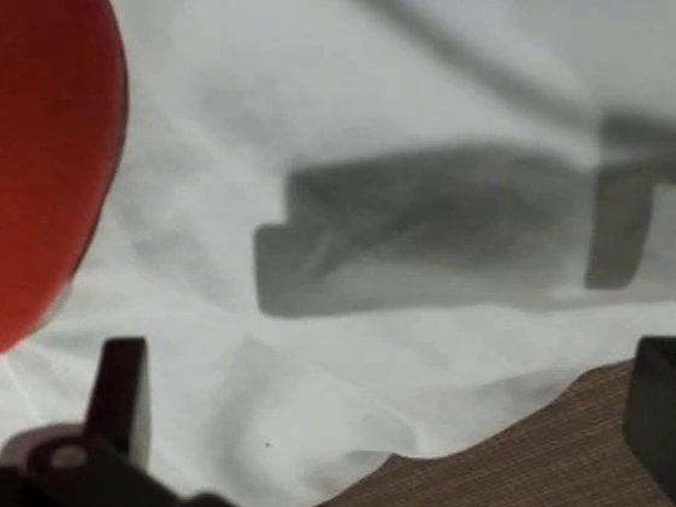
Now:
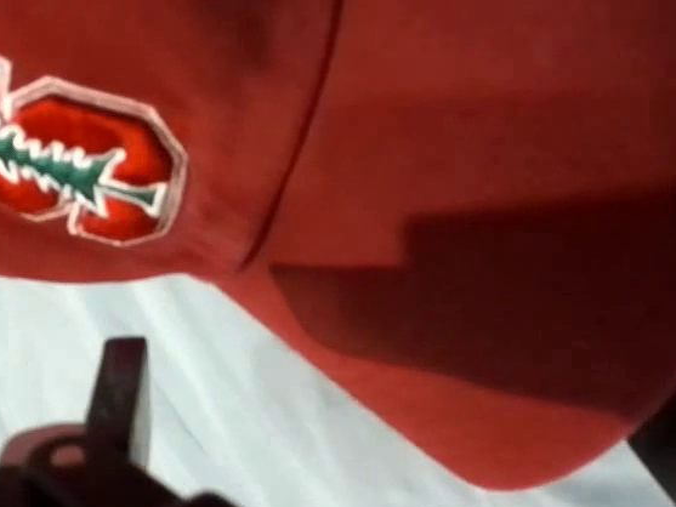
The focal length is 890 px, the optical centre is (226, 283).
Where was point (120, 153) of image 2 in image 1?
out of view
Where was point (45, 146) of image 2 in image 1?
out of view
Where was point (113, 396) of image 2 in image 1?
on the gripper
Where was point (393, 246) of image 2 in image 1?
out of view
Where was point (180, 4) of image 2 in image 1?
out of view
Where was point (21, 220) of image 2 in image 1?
out of view
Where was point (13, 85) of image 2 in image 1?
out of view
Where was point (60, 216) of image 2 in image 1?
out of view
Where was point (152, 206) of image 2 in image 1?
out of view
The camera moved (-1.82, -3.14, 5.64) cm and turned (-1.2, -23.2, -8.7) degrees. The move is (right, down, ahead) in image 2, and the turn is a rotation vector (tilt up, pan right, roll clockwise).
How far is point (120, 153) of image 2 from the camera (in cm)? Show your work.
Match in image 1: out of view, so can't triangulate
Depth ~ 16.2 cm
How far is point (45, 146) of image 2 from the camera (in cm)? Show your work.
Match in image 1: out of view, so can't triangulate
Depth ~ 16.5 cm
